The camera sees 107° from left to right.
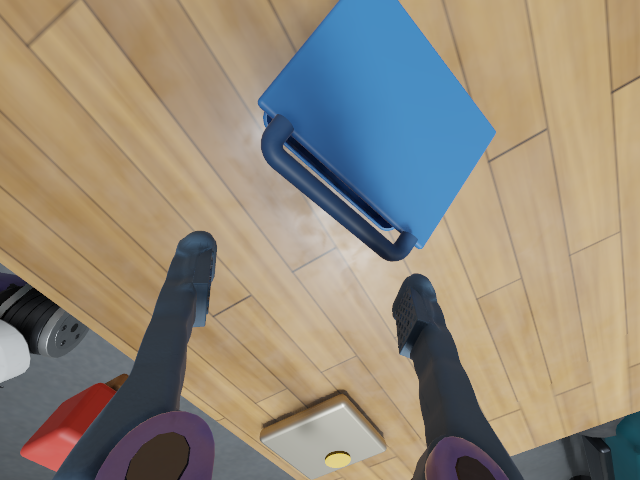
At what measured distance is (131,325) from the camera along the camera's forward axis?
30.2 centimetres

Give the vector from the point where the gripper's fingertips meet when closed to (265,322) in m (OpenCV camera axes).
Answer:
(-0.066, 0.088, 0.178)

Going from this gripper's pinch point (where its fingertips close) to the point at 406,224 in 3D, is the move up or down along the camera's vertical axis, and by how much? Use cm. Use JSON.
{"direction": "up", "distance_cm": 3.0}

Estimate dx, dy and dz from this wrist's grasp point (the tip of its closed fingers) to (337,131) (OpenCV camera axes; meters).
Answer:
(0.015, -0.085, 0.011)

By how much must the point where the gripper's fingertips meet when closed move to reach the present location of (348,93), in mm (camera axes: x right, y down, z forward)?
(22, -108, 11)

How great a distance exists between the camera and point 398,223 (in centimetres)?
16.4

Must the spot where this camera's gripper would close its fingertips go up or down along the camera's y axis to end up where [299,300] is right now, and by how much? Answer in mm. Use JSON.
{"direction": "down", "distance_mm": 57}

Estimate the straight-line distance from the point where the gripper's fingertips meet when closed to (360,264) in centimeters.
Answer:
16.1

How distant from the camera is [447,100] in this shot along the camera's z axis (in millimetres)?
169

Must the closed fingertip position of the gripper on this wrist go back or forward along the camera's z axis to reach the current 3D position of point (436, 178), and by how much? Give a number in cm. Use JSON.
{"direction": "forward", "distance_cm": 3.7}

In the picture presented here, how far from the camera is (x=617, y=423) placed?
122.4 cm

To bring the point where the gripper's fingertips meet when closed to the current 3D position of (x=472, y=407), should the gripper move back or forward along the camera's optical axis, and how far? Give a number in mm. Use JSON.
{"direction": "back", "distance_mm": 64}

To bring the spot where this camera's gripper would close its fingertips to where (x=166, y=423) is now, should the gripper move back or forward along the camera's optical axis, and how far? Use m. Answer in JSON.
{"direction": "back", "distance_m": 0.087}

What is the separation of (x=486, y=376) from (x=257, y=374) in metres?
0.358

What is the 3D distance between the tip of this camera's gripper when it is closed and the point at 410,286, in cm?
5.3

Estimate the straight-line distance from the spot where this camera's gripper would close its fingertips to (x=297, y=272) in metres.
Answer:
0.154

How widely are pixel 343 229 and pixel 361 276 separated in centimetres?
6.7

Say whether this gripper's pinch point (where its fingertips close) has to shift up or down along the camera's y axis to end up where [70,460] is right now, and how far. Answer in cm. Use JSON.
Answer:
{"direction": "down", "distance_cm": 1.9}

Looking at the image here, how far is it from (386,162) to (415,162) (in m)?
0.023

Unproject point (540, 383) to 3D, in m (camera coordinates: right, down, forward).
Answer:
(0.364, 0.237, 0.396)
